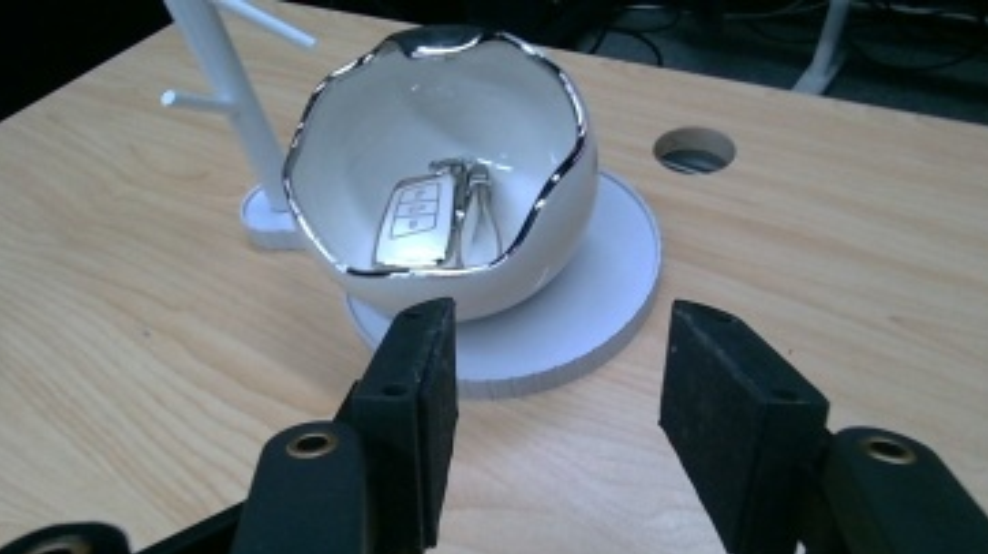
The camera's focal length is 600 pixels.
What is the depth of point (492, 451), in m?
0.257
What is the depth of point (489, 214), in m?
0.299
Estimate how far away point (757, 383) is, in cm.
7.6
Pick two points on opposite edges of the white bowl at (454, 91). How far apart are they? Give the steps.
Physical size ≈ 13.3 cm
Opposite edges: (285, 173), (596, 173)
Apparent size = 596 - 285 = 311 px
